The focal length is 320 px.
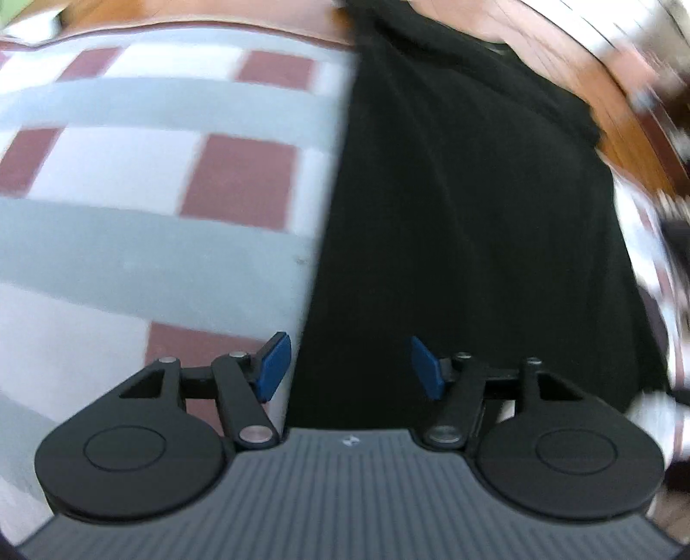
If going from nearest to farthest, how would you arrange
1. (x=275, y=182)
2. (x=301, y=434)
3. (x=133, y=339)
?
(x=301, y=434) → (x=133, y=339) → (x=275, y=182)

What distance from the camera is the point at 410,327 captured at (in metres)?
0.178

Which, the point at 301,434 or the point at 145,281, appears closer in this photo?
the point at 301,434

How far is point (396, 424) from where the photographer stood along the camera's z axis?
162 millimetres

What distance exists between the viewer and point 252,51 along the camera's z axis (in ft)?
0.708

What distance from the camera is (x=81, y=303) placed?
0.410 feet

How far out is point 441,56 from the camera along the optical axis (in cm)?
26.8

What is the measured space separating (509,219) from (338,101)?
0.523 feet

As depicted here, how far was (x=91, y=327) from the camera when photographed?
0.409ft

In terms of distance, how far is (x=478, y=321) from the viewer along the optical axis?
0.632 ft

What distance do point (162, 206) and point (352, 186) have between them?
0.116 m

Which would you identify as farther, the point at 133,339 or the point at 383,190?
the point at 383,190

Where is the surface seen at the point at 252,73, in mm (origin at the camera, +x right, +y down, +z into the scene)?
(-78, -160, 206)

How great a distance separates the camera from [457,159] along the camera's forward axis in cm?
22.9

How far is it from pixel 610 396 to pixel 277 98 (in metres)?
0.382

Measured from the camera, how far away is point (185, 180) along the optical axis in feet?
0.540

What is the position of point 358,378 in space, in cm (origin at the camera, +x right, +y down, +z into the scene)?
(0.3, 5.3, 16.3)

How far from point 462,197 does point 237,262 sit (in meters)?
0.156

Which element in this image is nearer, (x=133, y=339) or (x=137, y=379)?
(x=137, y=379)

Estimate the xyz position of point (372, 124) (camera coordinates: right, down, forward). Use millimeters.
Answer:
(14, -110, 213)

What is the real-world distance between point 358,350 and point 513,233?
15.1cm

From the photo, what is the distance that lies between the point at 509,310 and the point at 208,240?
19.5 centimetres

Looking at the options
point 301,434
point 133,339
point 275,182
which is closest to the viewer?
point 301,434
